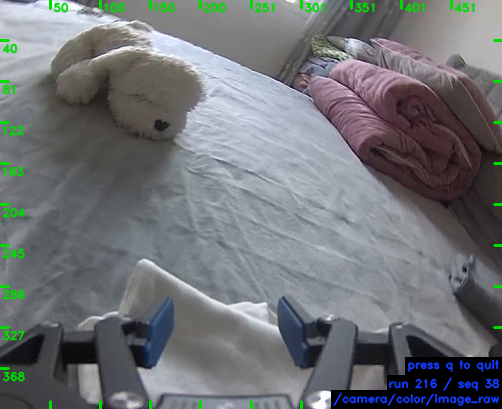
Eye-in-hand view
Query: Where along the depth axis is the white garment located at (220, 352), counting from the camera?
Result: roughly 196 mm
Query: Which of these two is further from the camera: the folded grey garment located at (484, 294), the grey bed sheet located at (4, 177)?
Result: the folded grey garment
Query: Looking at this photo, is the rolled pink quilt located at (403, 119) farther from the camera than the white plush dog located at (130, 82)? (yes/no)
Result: yes
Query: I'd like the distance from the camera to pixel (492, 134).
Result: roughly 927 mm
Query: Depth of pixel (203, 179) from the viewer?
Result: roughly 404 mm
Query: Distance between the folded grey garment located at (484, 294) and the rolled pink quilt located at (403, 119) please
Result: roughly 624 mm
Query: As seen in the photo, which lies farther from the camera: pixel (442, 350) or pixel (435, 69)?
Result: pixel (435, 69)
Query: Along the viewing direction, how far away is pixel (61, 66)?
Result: roughly 428 mm
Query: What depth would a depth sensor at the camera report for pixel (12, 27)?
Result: roughly 596 mm
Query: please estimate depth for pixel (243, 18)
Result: roughly 2173 mm
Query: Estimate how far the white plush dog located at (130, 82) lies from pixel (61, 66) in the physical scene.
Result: roughly 154 mm
